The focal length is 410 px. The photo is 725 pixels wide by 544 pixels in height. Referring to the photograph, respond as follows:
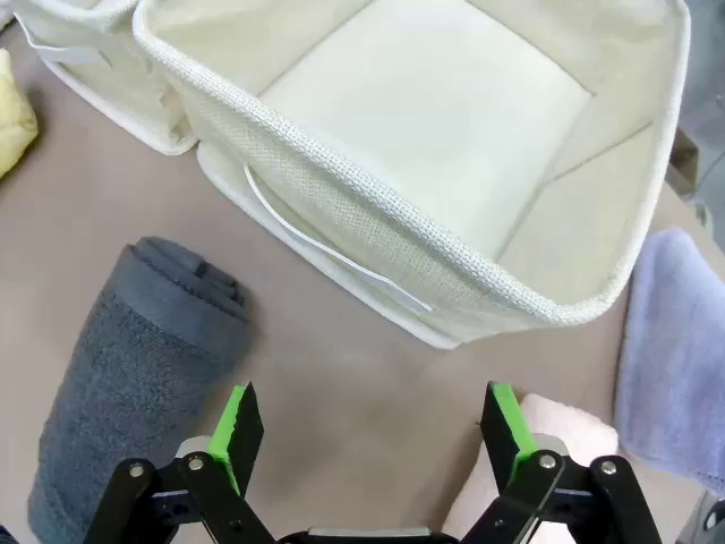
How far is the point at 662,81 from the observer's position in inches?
6.69

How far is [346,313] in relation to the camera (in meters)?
0.253

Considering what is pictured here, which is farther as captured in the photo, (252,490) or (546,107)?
(546,107)

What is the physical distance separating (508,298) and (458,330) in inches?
3.55

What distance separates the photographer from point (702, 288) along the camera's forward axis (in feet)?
0.748

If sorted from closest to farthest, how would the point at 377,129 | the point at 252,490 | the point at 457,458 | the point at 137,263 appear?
the point at 137,263
the point at 252,490
the point at 457,458
the point at 377,129

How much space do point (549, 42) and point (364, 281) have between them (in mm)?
271

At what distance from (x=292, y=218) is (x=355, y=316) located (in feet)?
0.265

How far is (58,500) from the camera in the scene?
144 millimetres

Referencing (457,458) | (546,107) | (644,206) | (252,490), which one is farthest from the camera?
(546,107)

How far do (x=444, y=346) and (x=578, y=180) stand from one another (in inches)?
5.18

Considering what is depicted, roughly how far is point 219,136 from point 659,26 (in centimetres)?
30.3

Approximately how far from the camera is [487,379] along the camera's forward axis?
25.9 centimetres

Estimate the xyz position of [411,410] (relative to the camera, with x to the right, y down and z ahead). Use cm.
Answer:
(2.7, 8.2, 24.9)

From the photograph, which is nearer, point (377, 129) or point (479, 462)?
point (479, 462)

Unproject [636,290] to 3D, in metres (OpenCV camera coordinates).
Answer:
(0.211, 0.008, 0.277)

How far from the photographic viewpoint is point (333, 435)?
9.46 inches

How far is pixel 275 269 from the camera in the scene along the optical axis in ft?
0.824

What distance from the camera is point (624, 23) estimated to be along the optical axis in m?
0.226

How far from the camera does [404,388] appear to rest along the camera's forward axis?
25.1cm

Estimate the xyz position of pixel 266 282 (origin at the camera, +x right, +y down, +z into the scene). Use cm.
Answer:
(-6.2, 0.1, 24.9)

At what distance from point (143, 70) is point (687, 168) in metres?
1.771

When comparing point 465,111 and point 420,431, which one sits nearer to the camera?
point 420,431
